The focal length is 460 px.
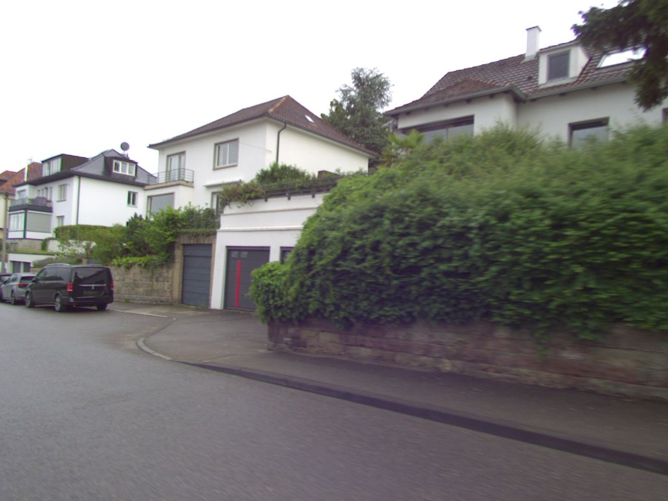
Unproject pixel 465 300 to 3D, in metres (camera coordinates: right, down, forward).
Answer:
(1.67, 0.62, 5.91)

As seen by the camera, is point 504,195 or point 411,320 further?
point 411,320

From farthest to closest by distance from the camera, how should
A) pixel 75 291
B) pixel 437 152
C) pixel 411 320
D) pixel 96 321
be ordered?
pixel 75 291, pixel 96 321, pixel 437 152, pixel 411 320

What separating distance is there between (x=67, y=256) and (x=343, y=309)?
33.2m

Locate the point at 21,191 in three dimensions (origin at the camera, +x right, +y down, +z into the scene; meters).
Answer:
(-36.60, -6.70, 53.75)

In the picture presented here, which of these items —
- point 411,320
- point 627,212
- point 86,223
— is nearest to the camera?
point 627,212

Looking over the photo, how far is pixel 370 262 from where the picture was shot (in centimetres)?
677

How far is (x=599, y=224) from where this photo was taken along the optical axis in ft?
15.8

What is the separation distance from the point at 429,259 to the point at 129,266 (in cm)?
2130

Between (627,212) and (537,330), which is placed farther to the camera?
(537,330)

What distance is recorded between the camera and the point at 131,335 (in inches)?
453

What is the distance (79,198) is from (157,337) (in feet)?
135

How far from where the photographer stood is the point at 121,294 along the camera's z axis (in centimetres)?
2438

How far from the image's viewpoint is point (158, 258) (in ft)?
75.3

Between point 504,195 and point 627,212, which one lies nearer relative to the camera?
point 627,212

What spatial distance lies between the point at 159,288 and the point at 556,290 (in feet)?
65.0

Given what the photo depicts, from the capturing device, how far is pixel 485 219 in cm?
543

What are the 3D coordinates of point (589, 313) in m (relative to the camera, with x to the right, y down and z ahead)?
(2.77, 0.66, 5.04)

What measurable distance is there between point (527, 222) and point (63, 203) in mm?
51593

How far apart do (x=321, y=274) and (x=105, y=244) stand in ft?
75.8

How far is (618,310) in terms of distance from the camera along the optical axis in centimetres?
491

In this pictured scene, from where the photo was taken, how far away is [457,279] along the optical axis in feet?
19.1

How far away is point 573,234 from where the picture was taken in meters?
5.12
